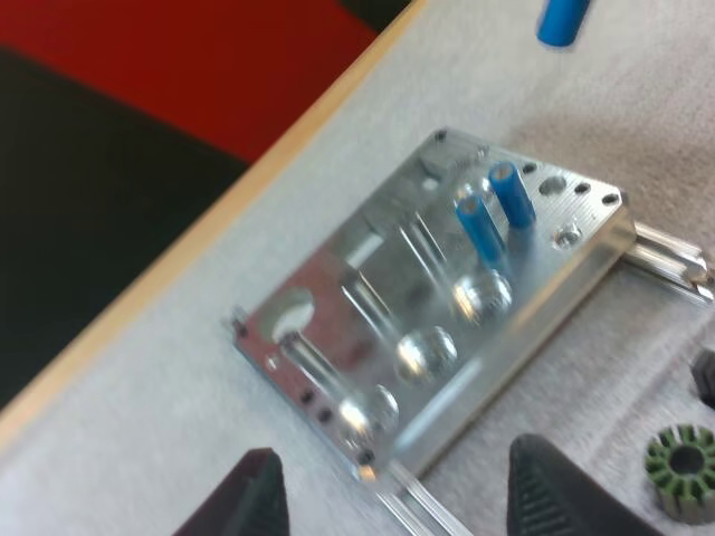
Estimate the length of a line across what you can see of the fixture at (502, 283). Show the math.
Physical size ≈ 23.3 cm
Opposite edges: (333, 445), (606, 184)
Size in the image = √((606 - 333)² + (445 - 184)²) = 378 px
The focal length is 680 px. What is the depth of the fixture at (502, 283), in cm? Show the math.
Depth = focal length × physical size / size in the image = 680 × 23.3 / 378 = 41.9 cm
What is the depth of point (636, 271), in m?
0.443
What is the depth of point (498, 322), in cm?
40.4
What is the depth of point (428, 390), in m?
0.397
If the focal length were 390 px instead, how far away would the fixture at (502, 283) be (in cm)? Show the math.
Depth = focal length × physical size / size in the image = 390 × 23.3 / 378 = 24.0 cm
